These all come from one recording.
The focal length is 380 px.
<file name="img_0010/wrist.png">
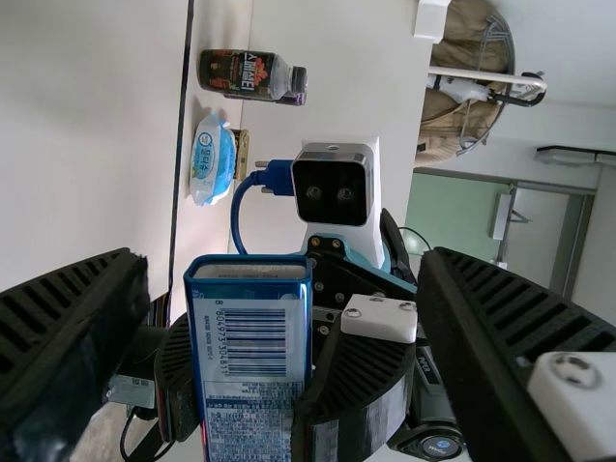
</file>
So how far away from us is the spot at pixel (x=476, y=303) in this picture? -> The depth is 8.6 cm.
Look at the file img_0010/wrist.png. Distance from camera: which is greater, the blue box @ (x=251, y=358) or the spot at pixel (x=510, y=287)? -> It would be the blue box @ (x=251, y=358).
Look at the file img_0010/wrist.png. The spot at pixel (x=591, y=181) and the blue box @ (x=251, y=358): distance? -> Close to 306.2 cm.
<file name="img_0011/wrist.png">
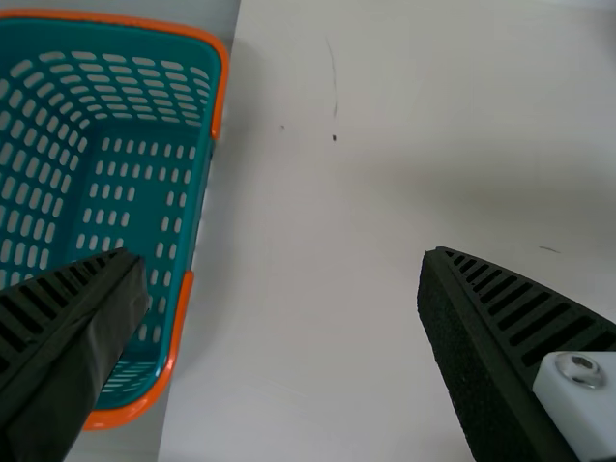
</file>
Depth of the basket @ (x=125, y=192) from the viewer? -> The camera is 53.3 cm from the basket @ (x=125, y=192).
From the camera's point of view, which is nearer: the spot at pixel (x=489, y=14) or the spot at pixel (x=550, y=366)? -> The spot at pixel (x=550, y=366), I think.
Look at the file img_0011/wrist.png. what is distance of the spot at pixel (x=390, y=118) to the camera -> It's 42.3 cm away.
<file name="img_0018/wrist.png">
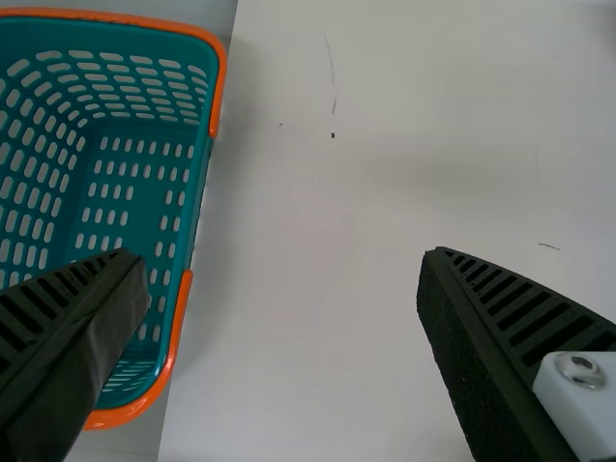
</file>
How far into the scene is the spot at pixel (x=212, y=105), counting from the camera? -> It's about 34.2 cm away.
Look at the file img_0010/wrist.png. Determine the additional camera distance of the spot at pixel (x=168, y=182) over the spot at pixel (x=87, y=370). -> By about 46.1 cm.
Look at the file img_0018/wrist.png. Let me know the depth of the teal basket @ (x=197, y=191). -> 33.4 cm, roughly.
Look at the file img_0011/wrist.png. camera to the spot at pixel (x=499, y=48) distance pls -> Roughly 45.2 cm.
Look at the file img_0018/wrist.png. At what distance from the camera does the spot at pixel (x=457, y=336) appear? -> Depth: 8.4 cm.
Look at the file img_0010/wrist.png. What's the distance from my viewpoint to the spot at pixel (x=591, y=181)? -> Depth: 248.4 cm.
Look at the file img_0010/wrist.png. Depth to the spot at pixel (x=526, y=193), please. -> The depth is 256.2 cm.
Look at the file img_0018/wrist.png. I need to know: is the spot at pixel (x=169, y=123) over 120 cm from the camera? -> No.
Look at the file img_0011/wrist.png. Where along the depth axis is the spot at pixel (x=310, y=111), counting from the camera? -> 42.0 cm from the camera.
